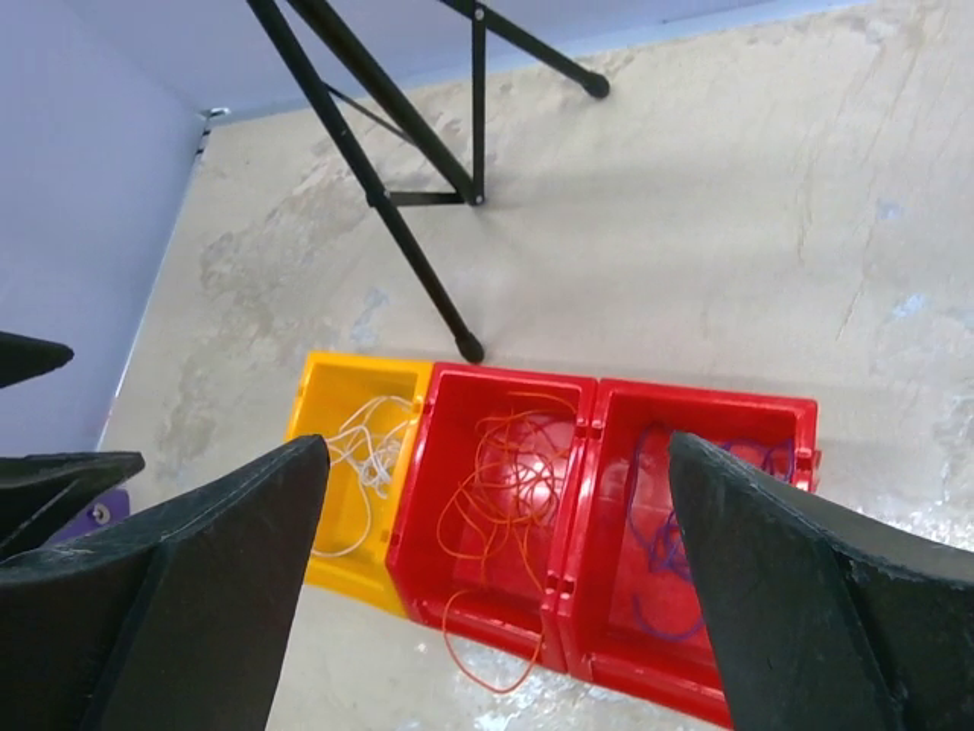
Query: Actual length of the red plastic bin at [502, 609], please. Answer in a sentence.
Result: The longest visible dimension of the red plastic bin at [502, 609] is 177 millimeters.
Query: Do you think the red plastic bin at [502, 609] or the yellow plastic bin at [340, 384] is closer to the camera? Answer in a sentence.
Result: Comparing the red plastic bin at [502, 609] with the yellow plastic bin at [340, 384], the nearer to the camera is the red plastic bin.
